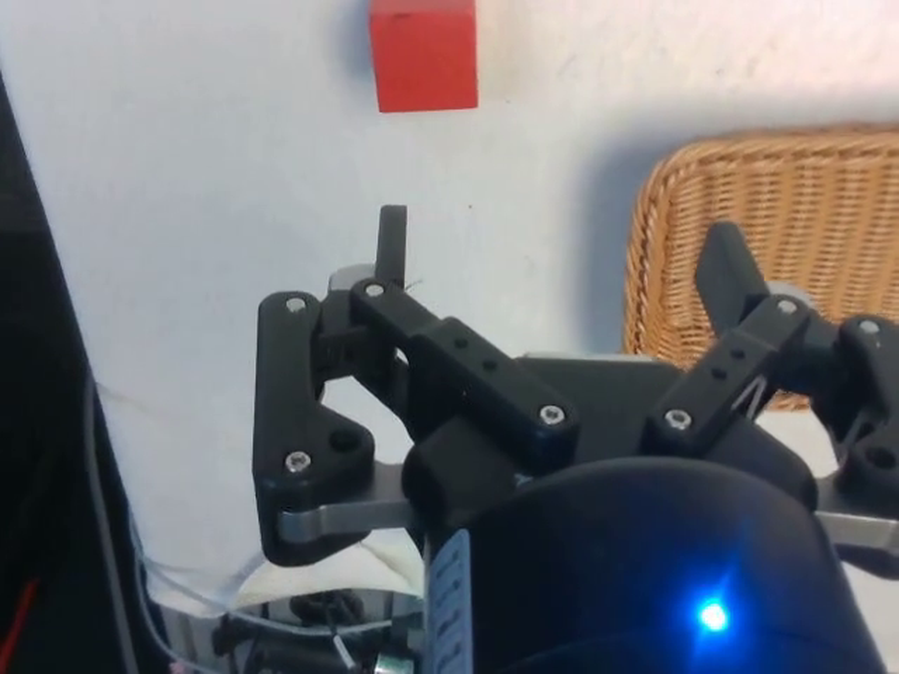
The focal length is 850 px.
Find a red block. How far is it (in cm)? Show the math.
Pixel: (423, 38)
Opposite edges: (373, 56), (475, 54)
Size in pixels = √((475 - 373)² + (56 - 54)²) = 102 px
Actual size ≈ 4.9 cm
Distance from the camera = focal length × actual size / size in pixels = 850 × 4.9 / 102 = 40.8 cm
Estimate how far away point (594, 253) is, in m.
0.55
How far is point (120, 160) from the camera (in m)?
0.50
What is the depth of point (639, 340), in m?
0.51
